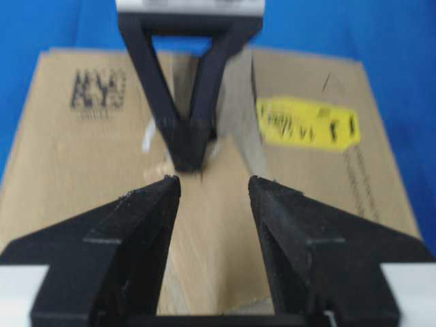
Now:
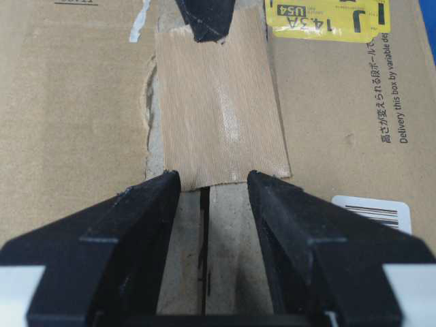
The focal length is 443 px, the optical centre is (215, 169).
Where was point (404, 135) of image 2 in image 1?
hidden
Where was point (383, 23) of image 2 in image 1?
[353, 134]
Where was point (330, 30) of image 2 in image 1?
[313, 139]
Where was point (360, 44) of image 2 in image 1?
[337, 153]
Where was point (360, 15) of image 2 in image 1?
[335, 126]
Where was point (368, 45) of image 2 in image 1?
[344, 154]
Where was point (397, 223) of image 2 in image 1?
hidden
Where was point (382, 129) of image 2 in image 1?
hidden
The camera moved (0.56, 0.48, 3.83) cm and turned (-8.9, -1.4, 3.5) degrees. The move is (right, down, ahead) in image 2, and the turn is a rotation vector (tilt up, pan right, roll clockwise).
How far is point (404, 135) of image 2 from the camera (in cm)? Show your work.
Same point in image 1: hidden, so can't triangulate
Depth ≈ 18.0 cm
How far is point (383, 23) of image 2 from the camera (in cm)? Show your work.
Same point in image 1: (353, 134)
Lens distortion: small
With the camera's turn undone = (353, 134) rotated by (8.9, 1.4, -3.5) degrees = (364, 54)
Shift in y = 54 − 23 = 31 px
Pixels from centre = 54 − 169 = -115 px
Depth = (focal length × move down − pixels from centre × move ahead) ÷ shift = (443 × 0.48 − (-115) × 3.83) ÷ 31 = (212.64 − (-440.45)) ÷ 31 = 653.09 ÷ 31 = 21.1 cm
